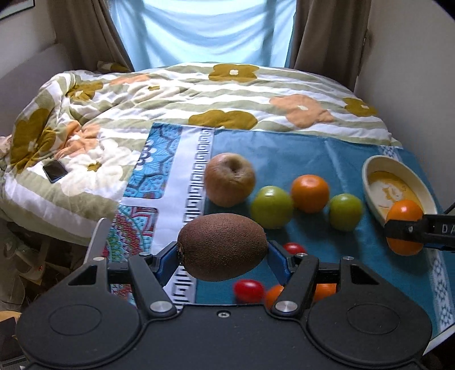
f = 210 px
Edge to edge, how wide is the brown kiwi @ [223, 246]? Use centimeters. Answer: 5.9 centimeters.
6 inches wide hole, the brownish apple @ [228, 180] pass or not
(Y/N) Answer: Y.
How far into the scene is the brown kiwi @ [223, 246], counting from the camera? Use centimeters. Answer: 12.5 centimeters.
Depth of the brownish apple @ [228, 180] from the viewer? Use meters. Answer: 0.260 meters.
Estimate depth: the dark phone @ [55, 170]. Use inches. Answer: 24.0 inches.
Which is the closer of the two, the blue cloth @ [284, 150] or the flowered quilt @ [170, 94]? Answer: The blue cloth.
